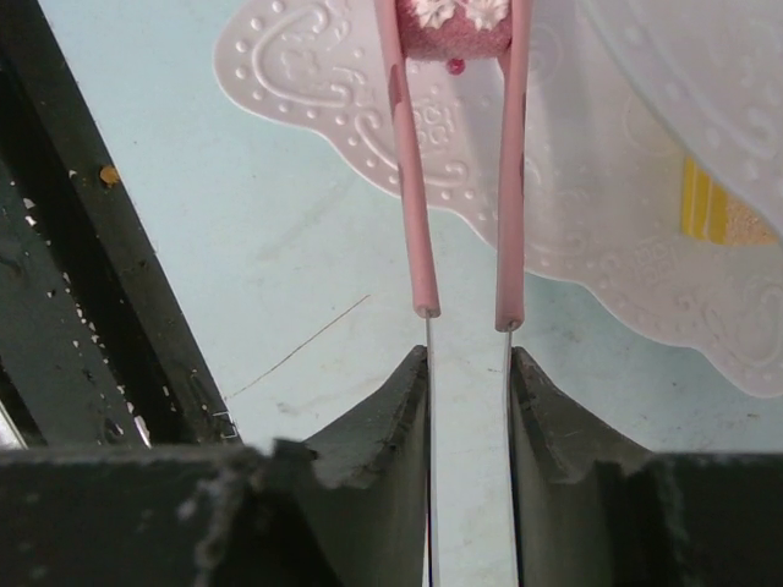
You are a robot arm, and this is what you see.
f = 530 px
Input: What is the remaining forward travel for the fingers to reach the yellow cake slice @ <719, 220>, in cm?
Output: The yellow cake slice @ <719, 220>: 6.0cm.
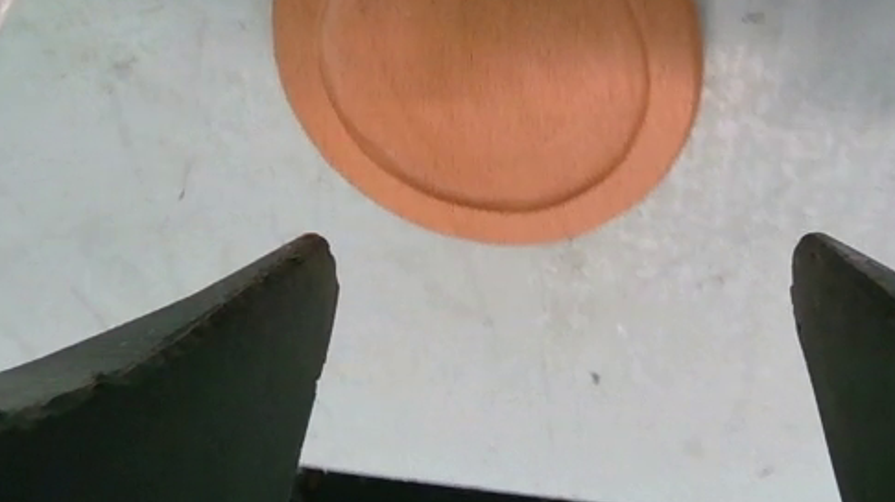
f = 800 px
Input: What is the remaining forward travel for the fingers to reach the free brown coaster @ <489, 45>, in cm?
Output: The free brown coaster @ <489, 45>: 4.0cm.
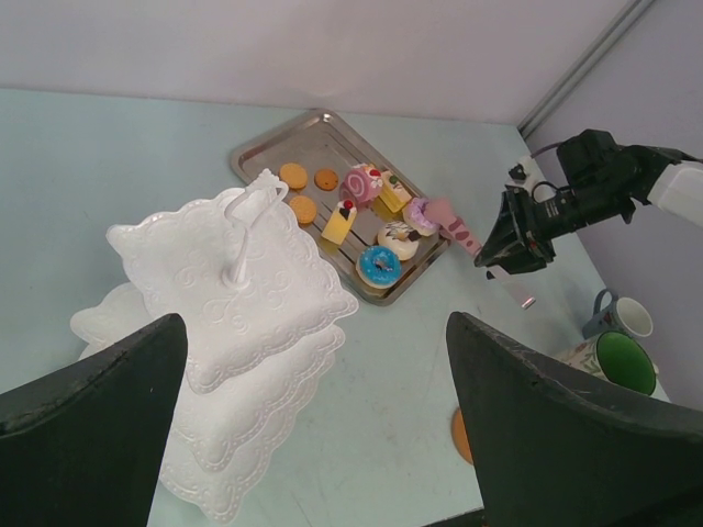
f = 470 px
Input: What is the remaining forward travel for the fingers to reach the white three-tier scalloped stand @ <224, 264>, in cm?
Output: The white three-tier scalloped stand @ <224, 264>: 15.6cm.
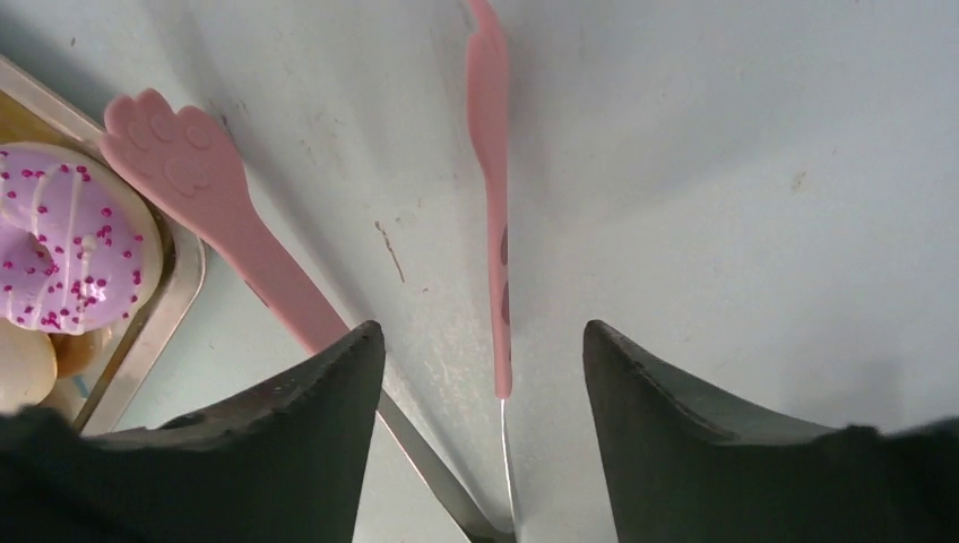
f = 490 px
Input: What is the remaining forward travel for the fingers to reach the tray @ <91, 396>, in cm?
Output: The tray @ <91, 396>: 1.6cm.
